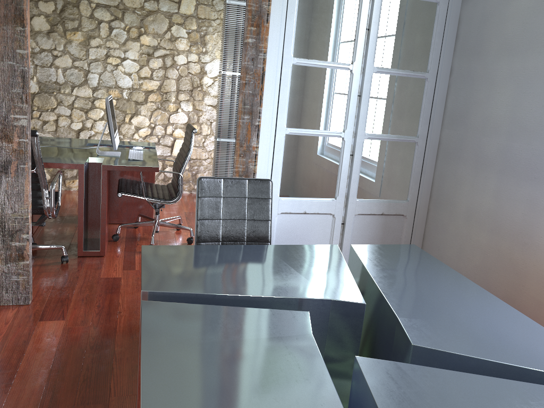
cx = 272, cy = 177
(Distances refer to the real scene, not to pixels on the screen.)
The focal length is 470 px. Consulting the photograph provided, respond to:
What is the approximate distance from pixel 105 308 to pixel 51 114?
10.4ft

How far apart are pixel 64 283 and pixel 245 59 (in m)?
1.92

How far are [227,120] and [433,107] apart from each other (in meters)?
1.42

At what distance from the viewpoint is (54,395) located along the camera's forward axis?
6.90ft

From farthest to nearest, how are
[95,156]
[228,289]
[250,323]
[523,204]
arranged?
1. [95,156]
2. [523,204]
3. [228,289]
4. [250,323]

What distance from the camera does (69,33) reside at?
516 cm

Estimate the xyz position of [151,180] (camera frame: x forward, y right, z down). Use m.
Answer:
(4.48, -1.15, 0.03)

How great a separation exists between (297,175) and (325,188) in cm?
23

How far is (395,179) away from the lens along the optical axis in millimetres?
3249

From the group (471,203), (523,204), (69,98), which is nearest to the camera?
(523,204)

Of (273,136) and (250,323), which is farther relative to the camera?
(273,136)

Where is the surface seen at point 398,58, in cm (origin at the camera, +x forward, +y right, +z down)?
(306, 82, -77)

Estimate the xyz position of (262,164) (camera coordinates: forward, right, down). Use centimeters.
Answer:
(296, -6, -8)

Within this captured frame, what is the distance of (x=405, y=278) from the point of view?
2.09m

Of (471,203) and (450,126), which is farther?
(450,126)

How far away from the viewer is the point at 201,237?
100 inches

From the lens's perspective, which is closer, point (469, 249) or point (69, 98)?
point (469, 249)

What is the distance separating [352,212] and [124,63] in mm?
3475

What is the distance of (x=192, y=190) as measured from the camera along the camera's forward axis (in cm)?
590

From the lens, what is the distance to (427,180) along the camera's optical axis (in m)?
3.30

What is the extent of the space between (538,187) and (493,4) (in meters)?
1.14

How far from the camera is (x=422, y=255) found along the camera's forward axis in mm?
2416

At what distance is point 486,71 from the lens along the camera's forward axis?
9.32 ft
